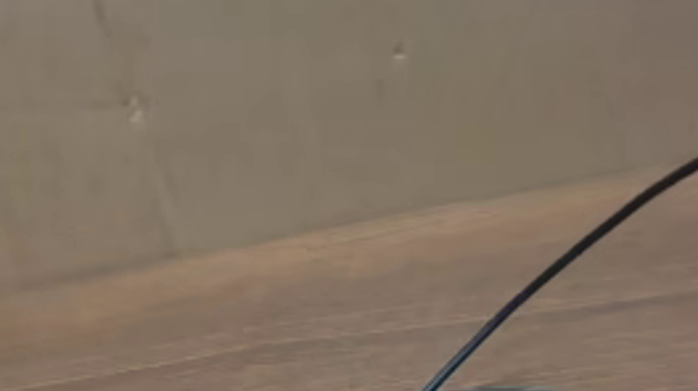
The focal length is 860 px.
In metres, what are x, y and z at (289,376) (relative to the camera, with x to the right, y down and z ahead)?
(-0.034, 0.100, 0.466)

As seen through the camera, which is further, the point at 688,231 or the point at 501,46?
the point at 501,46

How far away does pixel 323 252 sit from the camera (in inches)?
23.67

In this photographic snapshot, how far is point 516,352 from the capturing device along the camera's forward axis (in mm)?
448

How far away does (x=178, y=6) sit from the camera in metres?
0.587

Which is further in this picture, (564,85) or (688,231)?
(564,85)

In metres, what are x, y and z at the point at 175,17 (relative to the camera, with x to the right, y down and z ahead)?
(-0.121, -0.122, 0.590)

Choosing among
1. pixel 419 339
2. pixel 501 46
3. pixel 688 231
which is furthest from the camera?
pixel 501 46

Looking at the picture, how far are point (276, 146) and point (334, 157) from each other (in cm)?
4.2

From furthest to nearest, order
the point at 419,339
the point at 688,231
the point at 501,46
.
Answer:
the point at 501,46 → the point at 688,231 → the point at 419,339

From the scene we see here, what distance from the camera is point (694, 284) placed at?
1.559 ft

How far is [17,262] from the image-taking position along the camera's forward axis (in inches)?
25.96

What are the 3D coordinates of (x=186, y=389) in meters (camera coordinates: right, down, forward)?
(-0.093, 0.110, 0.474)

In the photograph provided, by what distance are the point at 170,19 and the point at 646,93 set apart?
1.059 ft

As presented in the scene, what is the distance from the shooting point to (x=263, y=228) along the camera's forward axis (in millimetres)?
644

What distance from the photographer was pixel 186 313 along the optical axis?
0.562m

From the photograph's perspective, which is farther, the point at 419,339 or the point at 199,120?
the point at 199,120

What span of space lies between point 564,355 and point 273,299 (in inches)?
7.60

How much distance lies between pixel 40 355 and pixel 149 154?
0.168 meters

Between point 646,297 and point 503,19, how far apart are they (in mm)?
211

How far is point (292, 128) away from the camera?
61.6 cm

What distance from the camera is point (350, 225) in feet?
2.081

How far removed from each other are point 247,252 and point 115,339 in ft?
0.411
